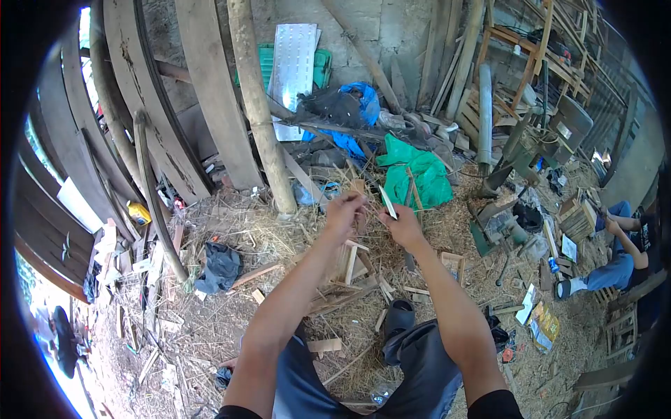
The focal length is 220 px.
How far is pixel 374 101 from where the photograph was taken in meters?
1.08

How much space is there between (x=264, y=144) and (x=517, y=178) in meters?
1.58

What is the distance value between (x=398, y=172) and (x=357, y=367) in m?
0.79

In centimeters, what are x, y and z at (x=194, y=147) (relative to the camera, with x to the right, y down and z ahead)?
(-77.7, -35.4, 88.1)

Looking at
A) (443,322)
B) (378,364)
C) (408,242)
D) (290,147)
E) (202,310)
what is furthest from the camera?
(290,147)

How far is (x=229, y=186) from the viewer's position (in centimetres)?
104.2

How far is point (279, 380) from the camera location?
28.4 cm

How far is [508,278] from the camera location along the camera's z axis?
2.563ft

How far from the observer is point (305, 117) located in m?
0.84

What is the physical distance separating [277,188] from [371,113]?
2.089 ft

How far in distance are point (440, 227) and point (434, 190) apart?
165 mm

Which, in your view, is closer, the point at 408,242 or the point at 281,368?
the point at 281,368

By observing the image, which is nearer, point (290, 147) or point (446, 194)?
point (446, 194)

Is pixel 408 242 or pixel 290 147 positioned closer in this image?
pixel 408 242

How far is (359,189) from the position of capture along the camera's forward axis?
898mm

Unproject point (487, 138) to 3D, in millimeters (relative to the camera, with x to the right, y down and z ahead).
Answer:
(802, -432, 952)

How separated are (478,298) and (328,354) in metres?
0.66

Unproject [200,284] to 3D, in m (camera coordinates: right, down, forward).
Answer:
(-0.631, 0.304, 0.758)

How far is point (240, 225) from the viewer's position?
0.95 metres

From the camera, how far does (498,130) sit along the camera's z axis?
119.3 centimetres

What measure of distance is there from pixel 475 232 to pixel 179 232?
1.43 m

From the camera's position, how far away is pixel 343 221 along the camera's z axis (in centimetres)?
40.7

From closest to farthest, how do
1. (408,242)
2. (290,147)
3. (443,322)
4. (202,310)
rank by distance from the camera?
1. (443,322)
2. (408,242)
3. (202,310)
4. (290,147)
